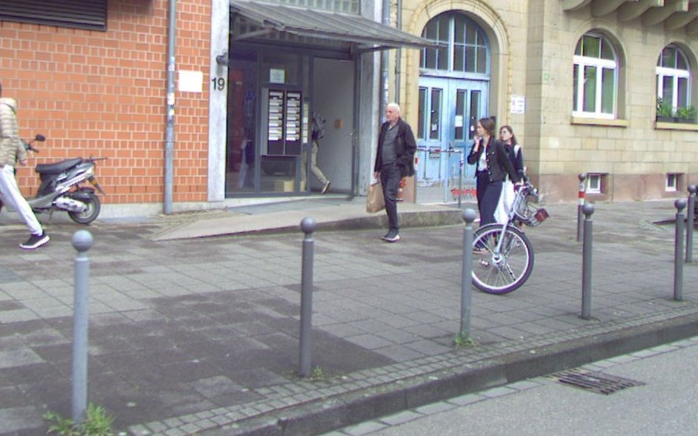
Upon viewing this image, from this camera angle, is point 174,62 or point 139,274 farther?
point 174,62

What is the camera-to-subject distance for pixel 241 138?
14.7m

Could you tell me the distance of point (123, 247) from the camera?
8.49m

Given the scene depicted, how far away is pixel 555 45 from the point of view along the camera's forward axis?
16.9m

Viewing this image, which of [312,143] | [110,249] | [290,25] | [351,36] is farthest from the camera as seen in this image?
[312,143]

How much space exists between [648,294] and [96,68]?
7.26 metres

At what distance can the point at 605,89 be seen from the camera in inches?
756

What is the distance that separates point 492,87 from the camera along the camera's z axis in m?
16.6

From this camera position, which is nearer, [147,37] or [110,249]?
[110,249]

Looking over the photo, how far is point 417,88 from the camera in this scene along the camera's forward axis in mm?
14836

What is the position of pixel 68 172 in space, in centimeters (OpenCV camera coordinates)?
(-348, -52, 946)

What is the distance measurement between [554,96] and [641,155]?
11.4 ft

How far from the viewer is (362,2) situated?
46.4ft

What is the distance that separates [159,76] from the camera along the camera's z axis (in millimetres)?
11253

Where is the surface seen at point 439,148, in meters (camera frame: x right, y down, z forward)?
(1.70, -1.30, 15.76)

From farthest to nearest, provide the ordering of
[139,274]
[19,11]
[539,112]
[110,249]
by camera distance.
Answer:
[539,112]
[19,11]
[110,249]
[139,274]

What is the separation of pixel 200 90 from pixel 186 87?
0.87ft

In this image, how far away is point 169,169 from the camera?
37.2 feet

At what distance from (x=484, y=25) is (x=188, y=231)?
894 cm

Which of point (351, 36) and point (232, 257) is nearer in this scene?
point (232, 257)

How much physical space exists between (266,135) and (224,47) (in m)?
1.66

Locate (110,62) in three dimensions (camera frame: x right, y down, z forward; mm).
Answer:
(-3355, -2097, 10686)

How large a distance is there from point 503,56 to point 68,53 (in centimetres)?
935
